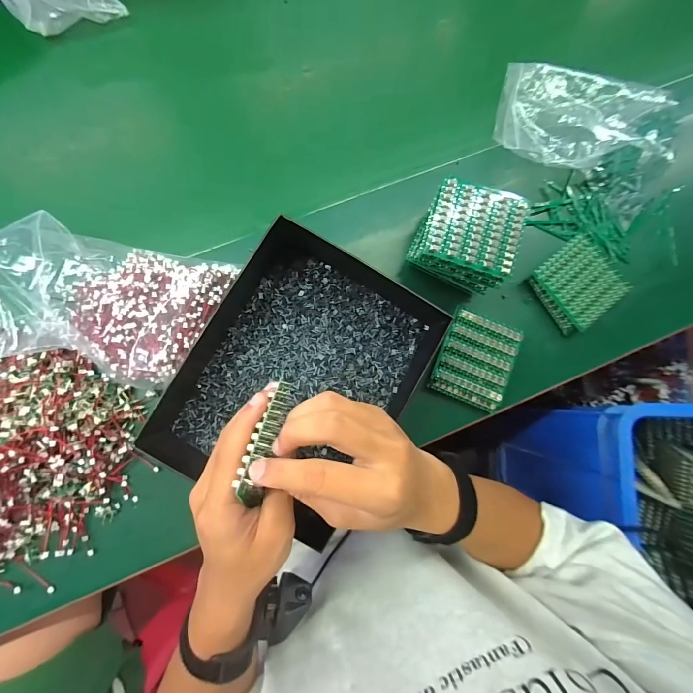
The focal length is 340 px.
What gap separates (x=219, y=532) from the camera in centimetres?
20.8

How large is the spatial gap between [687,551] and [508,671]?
0.557 meters

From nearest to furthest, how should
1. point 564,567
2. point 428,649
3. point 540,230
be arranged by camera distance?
point 428,649 → point 564,567 → point 540,230

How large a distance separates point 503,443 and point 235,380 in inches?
25.63

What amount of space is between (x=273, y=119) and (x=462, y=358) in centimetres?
57.4

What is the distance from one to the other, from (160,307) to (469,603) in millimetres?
364

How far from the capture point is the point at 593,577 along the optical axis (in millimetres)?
264

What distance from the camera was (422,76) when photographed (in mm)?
573

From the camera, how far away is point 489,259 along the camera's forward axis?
1.076ft

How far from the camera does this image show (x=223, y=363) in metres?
0.337

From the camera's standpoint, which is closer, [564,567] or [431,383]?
[564,567]

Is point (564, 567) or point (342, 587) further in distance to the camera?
point (342, 587)

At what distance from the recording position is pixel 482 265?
12.87 inches

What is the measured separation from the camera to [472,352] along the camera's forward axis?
0.381m

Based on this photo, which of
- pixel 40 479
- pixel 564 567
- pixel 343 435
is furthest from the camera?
pixel 40 479

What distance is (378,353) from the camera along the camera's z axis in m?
0.345

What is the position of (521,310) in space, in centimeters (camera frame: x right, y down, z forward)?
(21.2, -4.4, 41.5)

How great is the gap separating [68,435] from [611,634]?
0.462 meters

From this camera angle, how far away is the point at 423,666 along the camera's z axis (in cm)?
22.9

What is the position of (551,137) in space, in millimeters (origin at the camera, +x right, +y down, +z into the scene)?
(234, -238, 390)

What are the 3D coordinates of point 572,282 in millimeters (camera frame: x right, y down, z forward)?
(261, -74, 395)

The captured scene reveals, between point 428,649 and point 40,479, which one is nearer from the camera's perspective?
point 428,649

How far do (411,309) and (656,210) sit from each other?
354 mm
